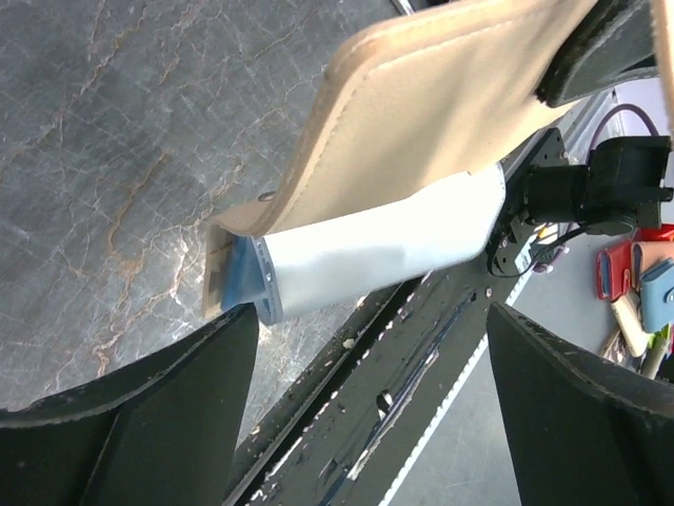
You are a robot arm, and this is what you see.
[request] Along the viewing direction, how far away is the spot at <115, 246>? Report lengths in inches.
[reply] Approx. 10.0 in
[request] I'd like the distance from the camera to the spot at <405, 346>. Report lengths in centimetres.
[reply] Approx. 40.0 cm
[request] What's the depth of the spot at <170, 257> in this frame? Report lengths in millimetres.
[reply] Approx. 273 mm
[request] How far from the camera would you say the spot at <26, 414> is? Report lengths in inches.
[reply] Approx. 2.7 in
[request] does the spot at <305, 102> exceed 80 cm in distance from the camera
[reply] No
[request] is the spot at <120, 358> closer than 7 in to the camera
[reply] No
